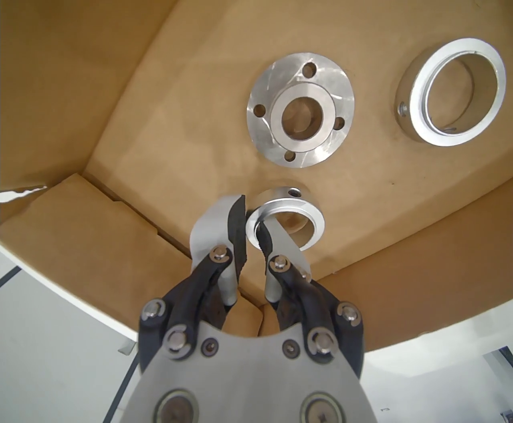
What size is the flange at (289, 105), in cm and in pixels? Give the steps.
Physical span ~ 5.5 cm
Edge pixels: (251, 93), (350, 126)
Apparent span = sqrt((350 - 251)**2 + (126 - 93)**2) = 104 px
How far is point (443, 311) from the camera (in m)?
0.098
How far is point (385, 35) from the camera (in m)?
0.083
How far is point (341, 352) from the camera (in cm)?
6.3
